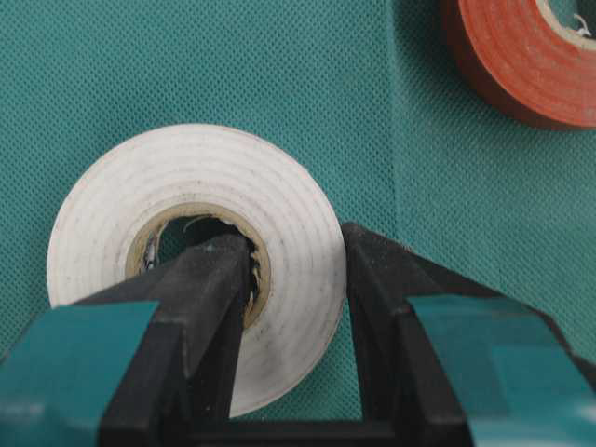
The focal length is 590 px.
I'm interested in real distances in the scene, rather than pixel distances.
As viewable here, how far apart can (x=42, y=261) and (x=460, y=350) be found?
12.8 cm

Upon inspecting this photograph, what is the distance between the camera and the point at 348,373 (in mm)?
172

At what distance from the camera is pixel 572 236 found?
168 mm

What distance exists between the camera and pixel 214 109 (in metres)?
0.162

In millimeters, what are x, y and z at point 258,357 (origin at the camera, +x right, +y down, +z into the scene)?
(-7, 33, 142)

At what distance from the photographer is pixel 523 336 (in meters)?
0.079

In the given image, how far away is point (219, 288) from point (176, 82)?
0.078m

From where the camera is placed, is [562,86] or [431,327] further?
[562,86]

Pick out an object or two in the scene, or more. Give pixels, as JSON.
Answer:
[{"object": "white roll", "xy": [196, 241]}]

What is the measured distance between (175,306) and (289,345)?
5.8cm

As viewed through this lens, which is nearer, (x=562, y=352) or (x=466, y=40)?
(x=562, y=352)

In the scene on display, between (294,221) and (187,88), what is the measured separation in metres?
0.052

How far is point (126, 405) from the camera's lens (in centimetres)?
6.7

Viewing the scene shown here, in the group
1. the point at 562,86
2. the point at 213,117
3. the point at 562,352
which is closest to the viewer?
the point at 562,352

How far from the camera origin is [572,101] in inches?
5.62

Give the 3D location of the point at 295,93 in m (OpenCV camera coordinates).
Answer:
(0.002, -0.034, 0.162)

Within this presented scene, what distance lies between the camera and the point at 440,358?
0.252ft

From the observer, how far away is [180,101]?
16.2 centimetres
